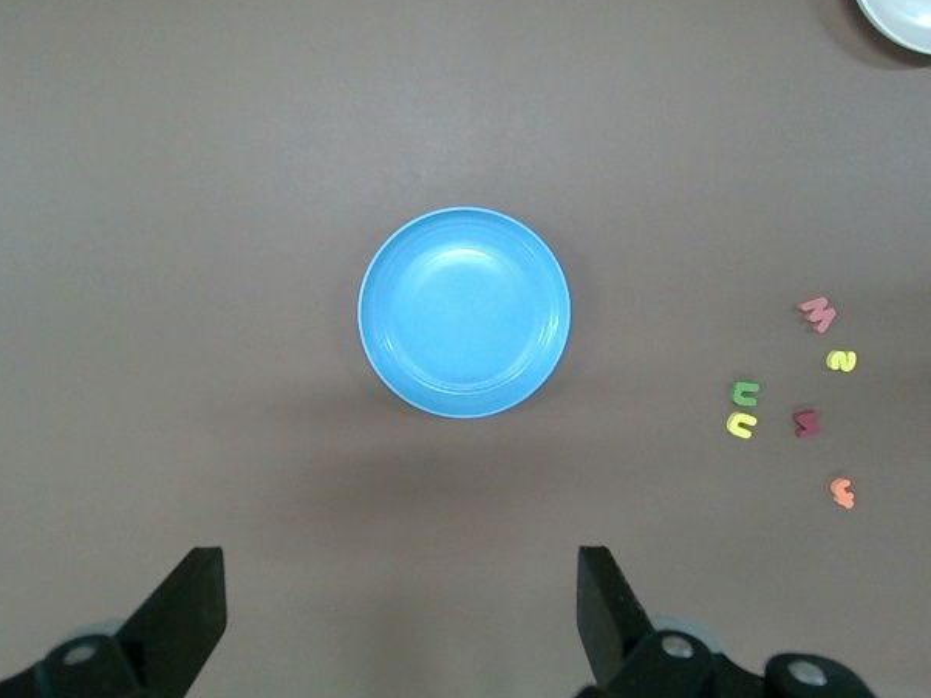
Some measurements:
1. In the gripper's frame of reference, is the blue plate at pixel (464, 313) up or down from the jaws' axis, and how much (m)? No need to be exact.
Shift 0.04 m up.
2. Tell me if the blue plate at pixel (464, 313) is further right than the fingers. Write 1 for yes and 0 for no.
1
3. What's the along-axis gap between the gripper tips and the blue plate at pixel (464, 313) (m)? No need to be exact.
Still 0.42 m.
